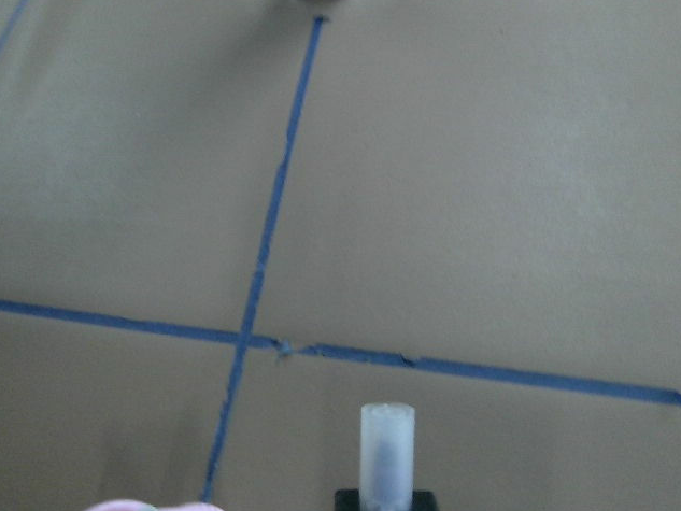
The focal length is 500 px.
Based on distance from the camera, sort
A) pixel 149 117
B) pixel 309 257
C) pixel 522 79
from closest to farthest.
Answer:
1. pixel 309 257
2. pixel 522 79
3. pixel 149 117

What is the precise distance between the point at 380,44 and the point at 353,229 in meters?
0.208

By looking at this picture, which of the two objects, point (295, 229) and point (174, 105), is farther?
point (174, 105)

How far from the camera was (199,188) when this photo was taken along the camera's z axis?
467mm

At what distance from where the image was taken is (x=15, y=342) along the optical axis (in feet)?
1.419

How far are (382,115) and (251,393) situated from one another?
0.273 m

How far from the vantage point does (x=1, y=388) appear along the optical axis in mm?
416

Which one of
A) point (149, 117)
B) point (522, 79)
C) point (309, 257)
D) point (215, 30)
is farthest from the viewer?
point (215, 30)

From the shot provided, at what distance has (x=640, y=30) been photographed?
0.453 meters

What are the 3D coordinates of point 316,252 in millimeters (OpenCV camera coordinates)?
(-20, -3, 418)

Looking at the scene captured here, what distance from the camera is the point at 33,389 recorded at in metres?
0.411

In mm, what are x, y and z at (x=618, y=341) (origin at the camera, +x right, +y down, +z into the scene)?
(195, 60, 349)

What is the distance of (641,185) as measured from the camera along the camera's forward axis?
0.393 metres

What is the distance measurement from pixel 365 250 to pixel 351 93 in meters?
0.169

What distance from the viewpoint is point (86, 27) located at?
0.593 meters

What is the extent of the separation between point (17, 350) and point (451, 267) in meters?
0.375

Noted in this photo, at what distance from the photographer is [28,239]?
47.7 centimetres

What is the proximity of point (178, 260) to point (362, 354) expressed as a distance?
0.605 feet

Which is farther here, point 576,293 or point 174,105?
point 174,105

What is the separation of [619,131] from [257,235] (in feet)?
1.045

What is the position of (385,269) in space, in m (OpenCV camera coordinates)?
(0.036, 0.011, 0.401)

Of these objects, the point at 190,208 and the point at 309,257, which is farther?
the point at 190,208

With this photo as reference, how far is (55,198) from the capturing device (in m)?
0.493
